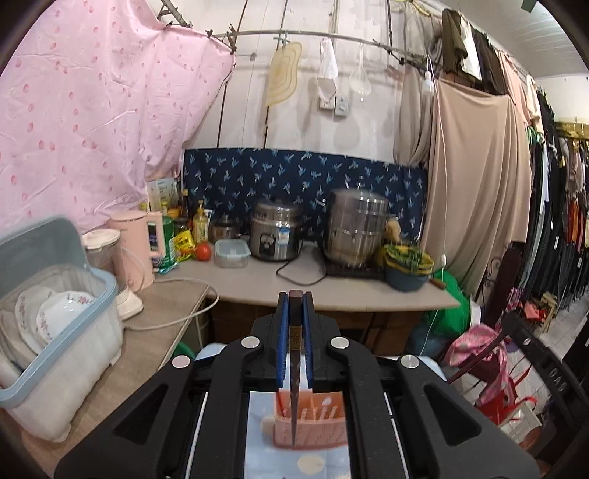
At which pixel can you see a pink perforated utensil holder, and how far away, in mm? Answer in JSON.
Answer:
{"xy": [317, 424], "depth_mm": 249}

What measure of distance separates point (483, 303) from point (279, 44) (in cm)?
214.5

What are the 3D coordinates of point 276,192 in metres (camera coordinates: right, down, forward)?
(-0.106, -0.256, 1.235)

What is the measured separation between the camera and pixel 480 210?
105.3cm

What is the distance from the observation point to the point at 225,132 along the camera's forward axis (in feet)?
3.97

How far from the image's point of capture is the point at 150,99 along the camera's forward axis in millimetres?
705

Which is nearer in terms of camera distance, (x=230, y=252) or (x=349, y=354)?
(x=349, y=354)

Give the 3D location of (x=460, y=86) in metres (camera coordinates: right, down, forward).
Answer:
(1.011, -0.931, 0.861)

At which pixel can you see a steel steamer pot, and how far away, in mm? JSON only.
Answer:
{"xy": [355, 228], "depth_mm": 912}

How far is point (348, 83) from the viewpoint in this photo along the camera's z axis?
114.1cm

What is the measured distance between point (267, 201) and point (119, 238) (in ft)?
2.23

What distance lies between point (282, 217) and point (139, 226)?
0.60 metres

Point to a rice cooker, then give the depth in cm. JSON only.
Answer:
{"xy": [274, 236], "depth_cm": 99.4}

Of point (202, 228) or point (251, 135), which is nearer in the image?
point (202, 228)

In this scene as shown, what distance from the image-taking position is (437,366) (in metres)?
0.50

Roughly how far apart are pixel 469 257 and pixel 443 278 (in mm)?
265

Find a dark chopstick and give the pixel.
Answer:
[295,369]

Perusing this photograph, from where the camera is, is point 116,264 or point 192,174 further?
point 192,174

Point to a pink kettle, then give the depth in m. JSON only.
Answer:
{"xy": [138, 247], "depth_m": 0.590}

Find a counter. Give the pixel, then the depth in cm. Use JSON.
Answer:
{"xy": [331, 287], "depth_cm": 88.6}

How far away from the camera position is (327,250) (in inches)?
40.41

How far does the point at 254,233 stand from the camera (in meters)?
1.02

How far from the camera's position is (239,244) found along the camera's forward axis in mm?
1032
